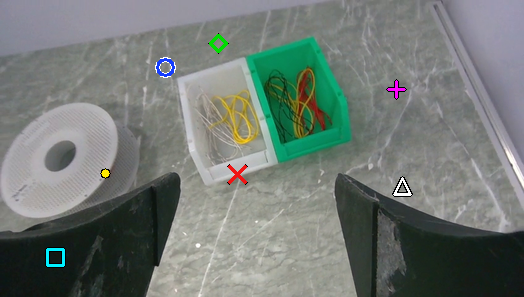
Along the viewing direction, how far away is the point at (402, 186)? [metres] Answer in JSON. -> {"value_m": 0.414}
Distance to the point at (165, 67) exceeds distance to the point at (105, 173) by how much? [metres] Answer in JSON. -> {"value_m": 0.158}
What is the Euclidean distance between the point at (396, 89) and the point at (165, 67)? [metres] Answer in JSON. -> {"value_m": 0.461}
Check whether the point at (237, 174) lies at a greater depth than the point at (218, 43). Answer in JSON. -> {"value": false}
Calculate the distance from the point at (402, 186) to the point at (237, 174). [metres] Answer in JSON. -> {"value_m": 0.256}
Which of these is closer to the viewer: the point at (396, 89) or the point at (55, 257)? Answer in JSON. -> {"value": "point at (55, 257)"}
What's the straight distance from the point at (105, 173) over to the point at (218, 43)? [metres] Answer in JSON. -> {"value_m": 0.343}
